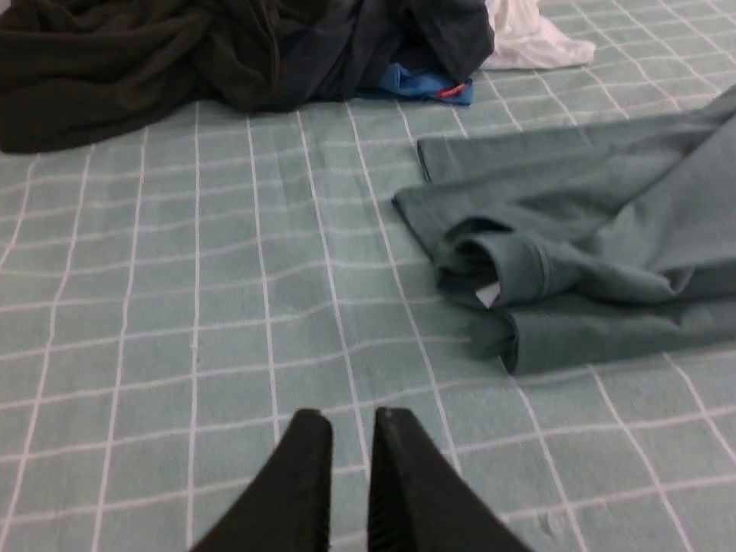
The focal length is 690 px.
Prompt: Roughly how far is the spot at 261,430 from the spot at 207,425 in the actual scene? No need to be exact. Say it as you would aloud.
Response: Three centimetres

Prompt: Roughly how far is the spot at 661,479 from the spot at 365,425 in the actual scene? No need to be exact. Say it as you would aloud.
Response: Fifteen centimetres

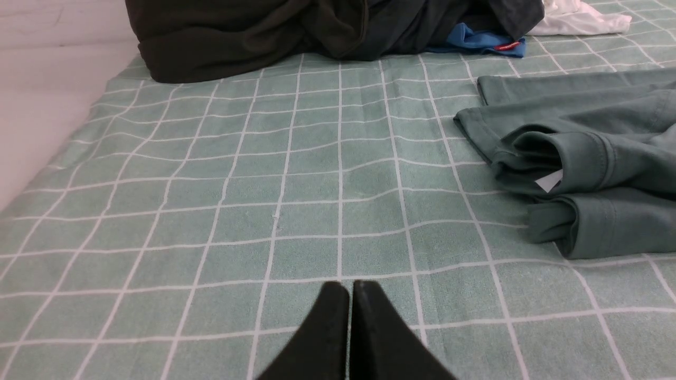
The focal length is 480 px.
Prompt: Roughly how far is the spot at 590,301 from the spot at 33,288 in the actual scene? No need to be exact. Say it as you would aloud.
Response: Thirty-five centimetres

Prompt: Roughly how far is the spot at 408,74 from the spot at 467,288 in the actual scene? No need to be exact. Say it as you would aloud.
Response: Thirty-one centimetres

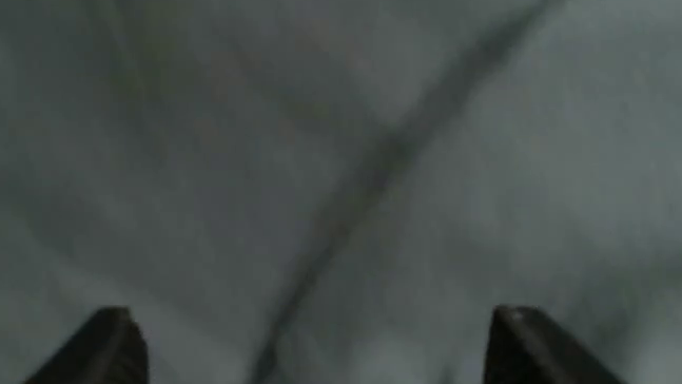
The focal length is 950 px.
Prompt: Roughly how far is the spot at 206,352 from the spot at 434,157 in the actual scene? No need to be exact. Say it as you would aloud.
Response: Five centimetres

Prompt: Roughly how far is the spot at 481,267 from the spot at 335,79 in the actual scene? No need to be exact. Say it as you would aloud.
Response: Four centimetres

